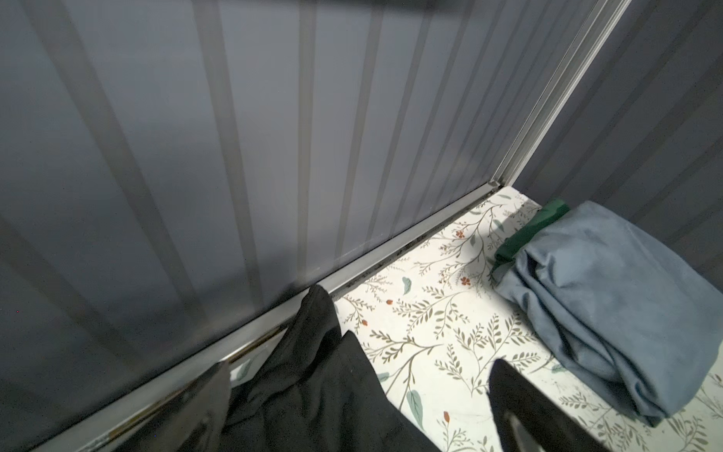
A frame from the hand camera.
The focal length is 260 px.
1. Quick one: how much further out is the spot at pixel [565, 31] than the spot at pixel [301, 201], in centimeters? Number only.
15.9
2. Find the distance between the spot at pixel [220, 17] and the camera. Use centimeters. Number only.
13.0
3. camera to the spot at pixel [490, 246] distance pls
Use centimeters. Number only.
43.9
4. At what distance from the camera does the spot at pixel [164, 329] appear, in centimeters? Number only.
23.0
